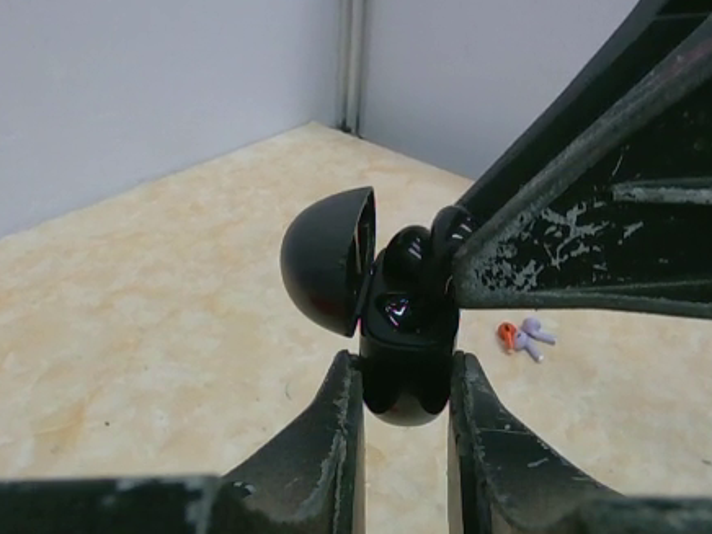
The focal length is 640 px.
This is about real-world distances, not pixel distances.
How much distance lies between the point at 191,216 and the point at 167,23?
200 millimetres

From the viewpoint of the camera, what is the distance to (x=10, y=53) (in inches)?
22.58

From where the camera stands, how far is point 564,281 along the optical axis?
4.79 inches

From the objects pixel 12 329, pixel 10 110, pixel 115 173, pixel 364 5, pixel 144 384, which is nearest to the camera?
pixel 144 384

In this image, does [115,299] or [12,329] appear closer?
[12,329]

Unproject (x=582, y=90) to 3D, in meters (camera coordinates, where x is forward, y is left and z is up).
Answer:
(0.131, -0.047, 0.037)

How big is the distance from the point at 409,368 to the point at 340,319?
0.68 inches

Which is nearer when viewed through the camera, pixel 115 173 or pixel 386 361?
pixel 386 361

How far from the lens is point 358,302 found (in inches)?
5.19

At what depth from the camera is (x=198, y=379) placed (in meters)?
0.48

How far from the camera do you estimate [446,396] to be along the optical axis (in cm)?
13.5

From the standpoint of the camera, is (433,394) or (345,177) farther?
(345,177)

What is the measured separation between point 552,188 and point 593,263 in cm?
1.8

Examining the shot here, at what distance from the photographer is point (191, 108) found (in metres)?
0.75

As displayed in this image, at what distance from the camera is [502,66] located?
30.96 inches

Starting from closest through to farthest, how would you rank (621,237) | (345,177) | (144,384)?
(621,237), (144,384), (345,177)

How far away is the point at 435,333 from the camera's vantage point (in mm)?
130

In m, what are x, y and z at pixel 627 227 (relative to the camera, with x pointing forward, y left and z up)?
(0.116, -0.051, 0.007)

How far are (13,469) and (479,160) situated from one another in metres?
0.65

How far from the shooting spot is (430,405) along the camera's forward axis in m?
0.14

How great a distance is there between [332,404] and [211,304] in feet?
1.51

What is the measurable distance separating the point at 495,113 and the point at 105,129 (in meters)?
0.46

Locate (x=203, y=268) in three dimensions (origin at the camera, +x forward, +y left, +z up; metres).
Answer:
(0.600, 0.139, -0.002)
